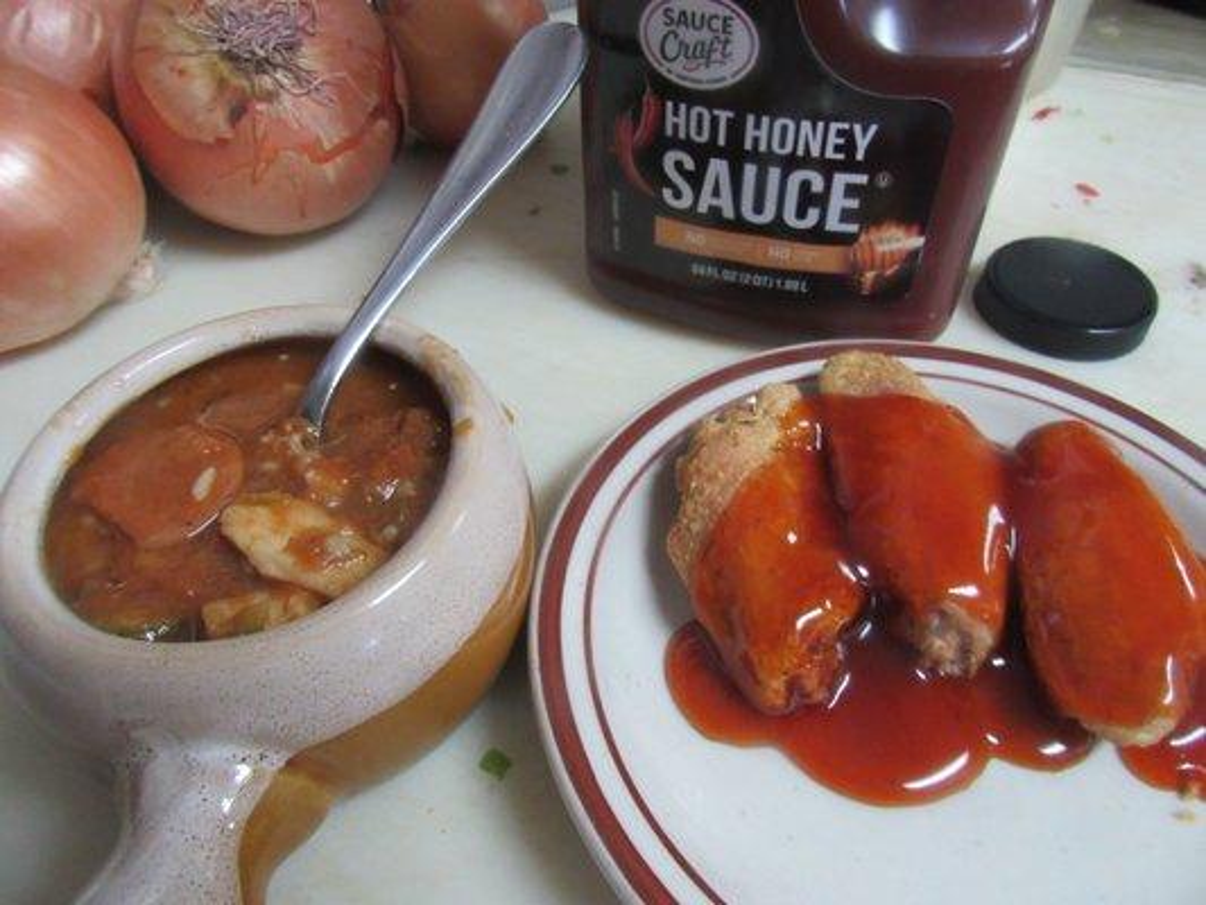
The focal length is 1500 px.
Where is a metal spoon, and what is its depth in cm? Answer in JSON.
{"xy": [464, 186], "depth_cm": 40.1}
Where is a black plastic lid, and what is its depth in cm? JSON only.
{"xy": [1066, 299], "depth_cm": 42.8}
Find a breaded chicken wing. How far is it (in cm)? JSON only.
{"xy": [765, 548], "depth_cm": 33.3}
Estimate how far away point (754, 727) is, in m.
0.33
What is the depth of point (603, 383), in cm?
42.6
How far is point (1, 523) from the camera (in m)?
0.30
